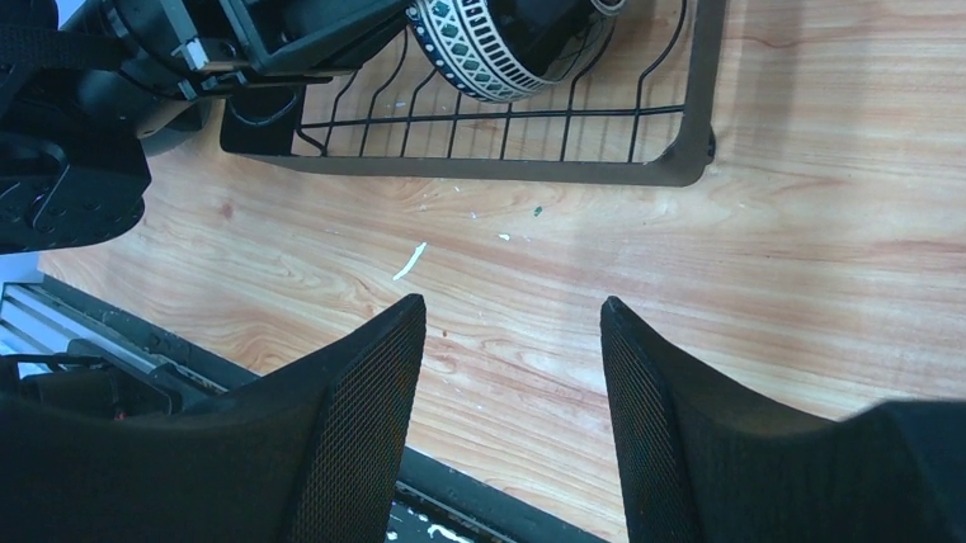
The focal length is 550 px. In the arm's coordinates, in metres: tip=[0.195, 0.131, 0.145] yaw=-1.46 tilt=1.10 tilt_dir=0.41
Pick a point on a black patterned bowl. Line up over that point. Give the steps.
Black patterned bowl: at (513, 23)
Spot straight below the gripper: (659, 312)
Error right in the picture ≈ -0.020 m
Error up in the picture ≈ 0.103 m
Picture right, in the arm's axes = (cos(yaw), sin(yaw)) = (cos(-1.46), sin(-1.46)) = (0.111, -0.994)
Picture up, in the arm's axes = (-sin(yaw), cos(yaw)) = (0.994, 0.111)
Move = error right × picture right + error up × picture up = -0.020 × (0.111, -0.994) + 0.103 × (0.994, 0.111) = (0.100, 0.031) m
Target = tip + move = (0.195, 0.131) + (0.100, 0.031) = (0.295, 0.162) m
Length of the move = √(0.100² + 0.031²) = 0.105 m
Lined up to begin with (within 0.02 m)? 0.105 ≥ 0.02, so no
